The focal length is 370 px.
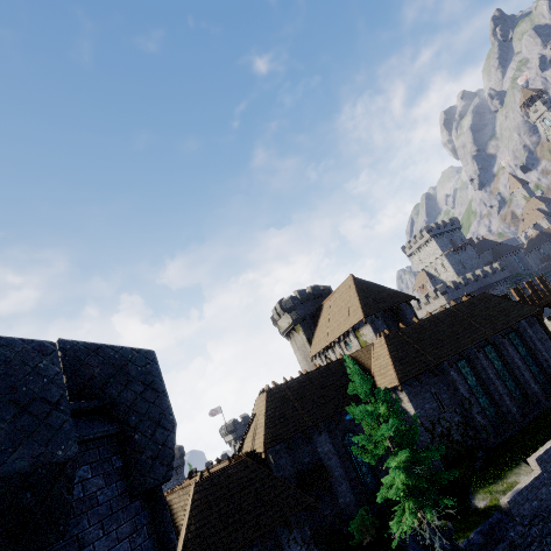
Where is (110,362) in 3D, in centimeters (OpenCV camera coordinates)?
(-236, 124, 562)

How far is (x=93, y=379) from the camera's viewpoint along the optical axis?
5419mm

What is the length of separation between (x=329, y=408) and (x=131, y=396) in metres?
22.0

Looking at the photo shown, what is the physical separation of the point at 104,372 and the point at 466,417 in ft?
84.4

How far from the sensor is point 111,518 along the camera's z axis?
15.0 ft

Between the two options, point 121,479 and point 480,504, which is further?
point 480,504

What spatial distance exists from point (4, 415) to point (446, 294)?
77.5 metres

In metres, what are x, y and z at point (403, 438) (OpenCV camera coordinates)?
(6.51, 8.16, 19.03)

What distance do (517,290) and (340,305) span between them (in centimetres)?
1774

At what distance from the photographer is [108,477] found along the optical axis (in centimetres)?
481

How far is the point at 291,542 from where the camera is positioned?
19210mm

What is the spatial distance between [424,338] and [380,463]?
8.99 meters

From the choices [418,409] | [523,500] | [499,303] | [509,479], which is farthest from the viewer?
[499,303]

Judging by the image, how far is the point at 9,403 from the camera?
3.39m

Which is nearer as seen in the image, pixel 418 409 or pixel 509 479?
pixel 509 479

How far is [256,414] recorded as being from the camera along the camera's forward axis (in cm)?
2757

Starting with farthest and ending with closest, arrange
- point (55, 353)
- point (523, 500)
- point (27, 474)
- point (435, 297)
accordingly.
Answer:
point (435, 297), point (523, 500), point (55, 353), point (27, 474)

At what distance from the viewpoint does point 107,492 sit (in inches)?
185

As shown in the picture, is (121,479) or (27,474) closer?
(27,474)

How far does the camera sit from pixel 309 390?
2673cm

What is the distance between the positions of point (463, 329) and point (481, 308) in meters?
3.70

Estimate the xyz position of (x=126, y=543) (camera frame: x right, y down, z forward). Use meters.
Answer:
(-1.70, 3.07, 4.63)

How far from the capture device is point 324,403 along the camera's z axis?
25835 mm
